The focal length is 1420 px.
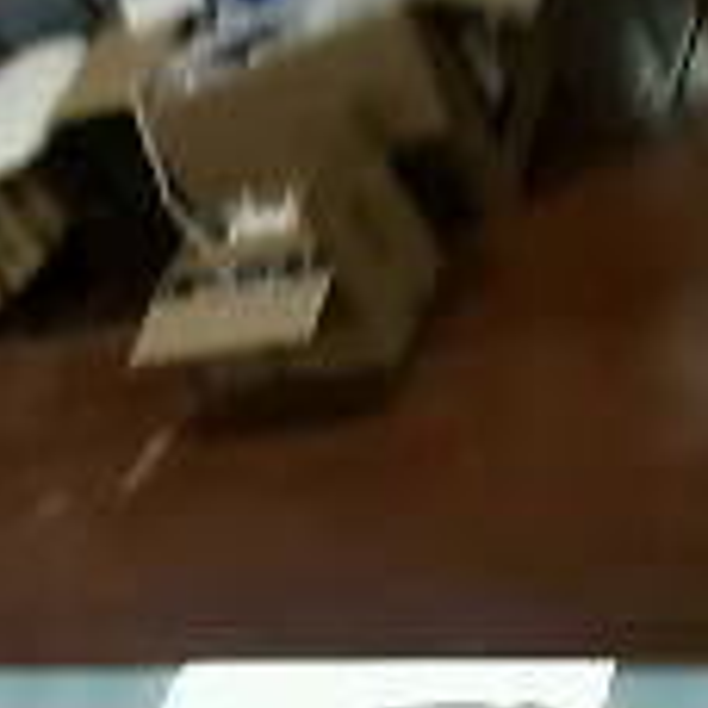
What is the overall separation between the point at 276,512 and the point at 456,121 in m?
0.544

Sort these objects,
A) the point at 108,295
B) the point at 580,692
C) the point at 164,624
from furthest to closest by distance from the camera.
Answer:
the point at 108,295 → the point at 164,624 → the point at 580,692

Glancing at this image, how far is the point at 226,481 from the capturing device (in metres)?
1.892

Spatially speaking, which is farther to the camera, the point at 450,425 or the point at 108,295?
the point at 108,295

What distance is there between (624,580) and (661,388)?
277mm

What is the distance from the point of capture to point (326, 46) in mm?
1763

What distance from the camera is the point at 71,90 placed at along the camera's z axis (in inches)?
85.33

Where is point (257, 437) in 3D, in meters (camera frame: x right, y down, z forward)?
(-0.130, 0.113, 1.931)

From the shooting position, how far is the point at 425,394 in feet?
5.971

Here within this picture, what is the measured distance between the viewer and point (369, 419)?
184.3 centimetres

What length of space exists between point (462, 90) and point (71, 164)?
0.789 meters

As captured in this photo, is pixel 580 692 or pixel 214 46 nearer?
pixel 580 692

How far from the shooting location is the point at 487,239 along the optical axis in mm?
1998

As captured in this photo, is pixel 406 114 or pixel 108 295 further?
pixel 108 295

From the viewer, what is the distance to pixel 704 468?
1.499 meters

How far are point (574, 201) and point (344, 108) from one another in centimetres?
35.5

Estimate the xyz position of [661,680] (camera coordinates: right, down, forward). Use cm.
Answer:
(15.5, 16.4, 70.0)

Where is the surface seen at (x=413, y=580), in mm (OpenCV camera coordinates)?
(66, 254, 1586)

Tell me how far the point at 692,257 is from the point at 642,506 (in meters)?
0.396

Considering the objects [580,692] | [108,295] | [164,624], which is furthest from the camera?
[108,295]

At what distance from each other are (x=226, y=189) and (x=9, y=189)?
59.6 cm

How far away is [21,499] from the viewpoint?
2.103 meters

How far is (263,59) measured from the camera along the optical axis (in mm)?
1805
